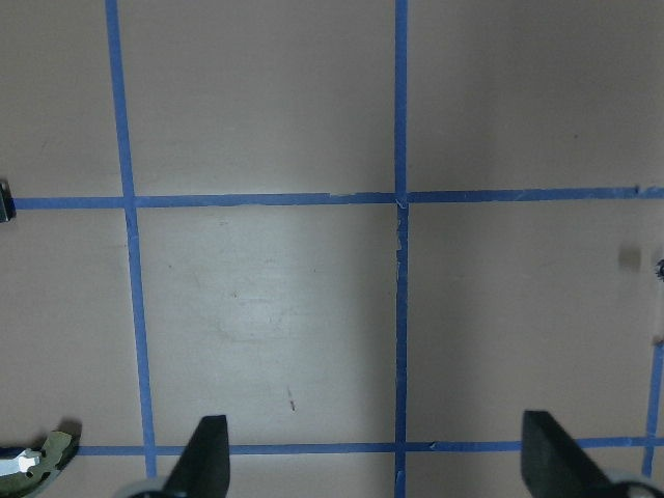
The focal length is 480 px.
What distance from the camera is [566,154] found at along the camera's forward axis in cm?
41.9

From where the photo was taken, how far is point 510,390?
1.496 ft

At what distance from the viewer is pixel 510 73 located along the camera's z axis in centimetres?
40.8

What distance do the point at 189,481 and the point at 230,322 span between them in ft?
1.114

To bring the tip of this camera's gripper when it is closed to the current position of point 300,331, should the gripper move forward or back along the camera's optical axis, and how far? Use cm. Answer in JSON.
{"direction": "forward", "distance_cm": 28.6}

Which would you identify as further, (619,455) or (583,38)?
(619,455)

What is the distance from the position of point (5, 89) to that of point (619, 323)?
22.96 inches

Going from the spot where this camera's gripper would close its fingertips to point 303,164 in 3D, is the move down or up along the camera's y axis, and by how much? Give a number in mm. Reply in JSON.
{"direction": "up", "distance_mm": 133}

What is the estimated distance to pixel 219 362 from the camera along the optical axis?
45.1 centimetres

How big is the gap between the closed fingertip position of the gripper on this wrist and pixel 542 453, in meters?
0.053

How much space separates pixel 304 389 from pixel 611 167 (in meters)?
0.341

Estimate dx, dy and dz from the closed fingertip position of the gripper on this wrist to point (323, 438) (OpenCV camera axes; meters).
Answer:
(-0.024, 0.123, 0.304)

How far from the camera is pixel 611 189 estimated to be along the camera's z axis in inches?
16.70

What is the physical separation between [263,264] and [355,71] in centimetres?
18.6

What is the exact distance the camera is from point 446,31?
0.402 meters

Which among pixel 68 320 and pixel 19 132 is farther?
pixel 68 320

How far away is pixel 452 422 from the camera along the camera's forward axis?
1.514 ft

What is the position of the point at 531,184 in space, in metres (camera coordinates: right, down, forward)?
(0.173, -0.059, 0.424)

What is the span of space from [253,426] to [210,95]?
12.08 inches

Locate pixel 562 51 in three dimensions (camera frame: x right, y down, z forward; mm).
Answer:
(192, -168, 405)

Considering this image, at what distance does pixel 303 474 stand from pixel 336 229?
243 mm

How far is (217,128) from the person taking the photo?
41.5cm

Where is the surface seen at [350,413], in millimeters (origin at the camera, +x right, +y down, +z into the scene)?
(15, 155, 460)

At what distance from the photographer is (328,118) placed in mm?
414

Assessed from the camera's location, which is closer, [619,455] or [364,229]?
[364,229]
